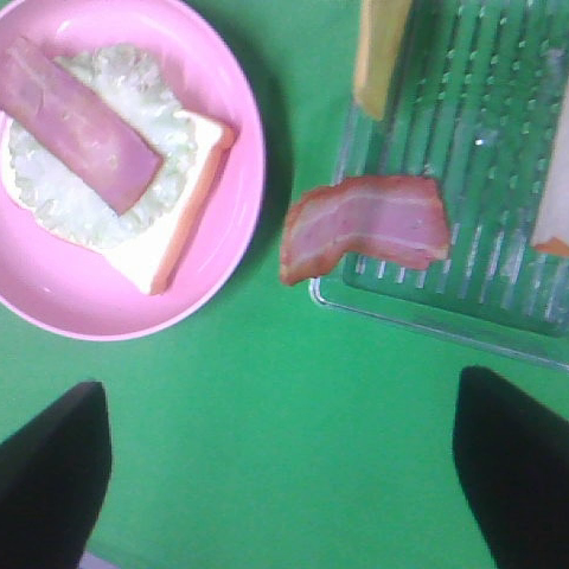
- Distance from the end of the fingers to the plate located at <61, 285>, please.
- It measures 28.1 cm.
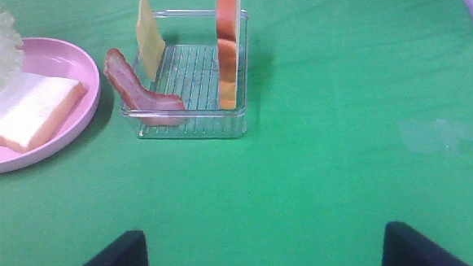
- Distance from the end of the fingers to the bread slice located at <37, 102>, please.
- It measures 43.0 cm.
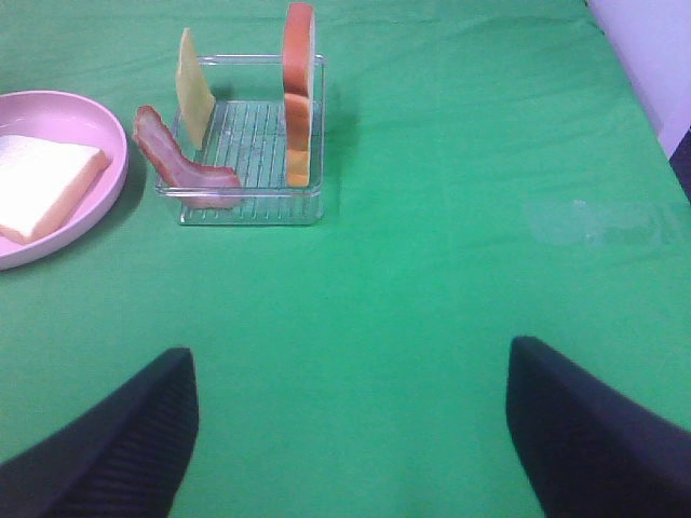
- Distance from the end of the fingers to the bread slice located at <46, 175>, please.
- It measures 43.2 cm.
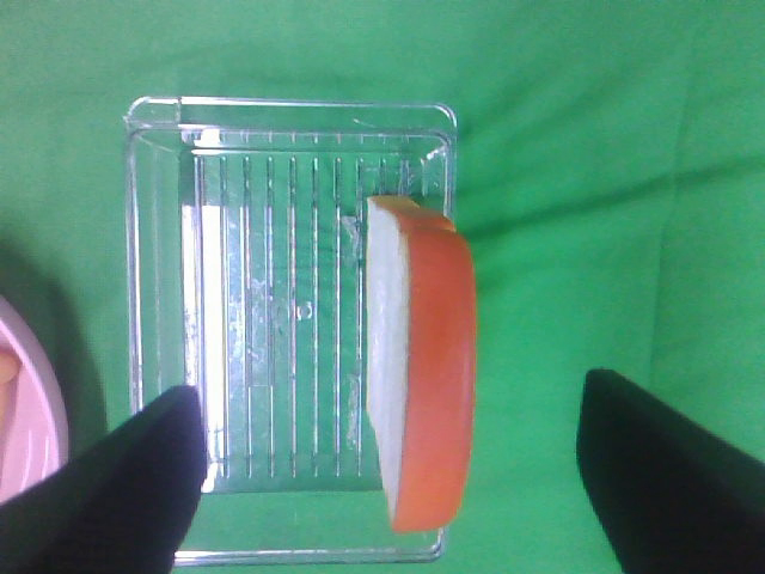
- Distance from the end of the fingers to the bread slice located at <421, 280>, please.
- It measures 5.1 cm.
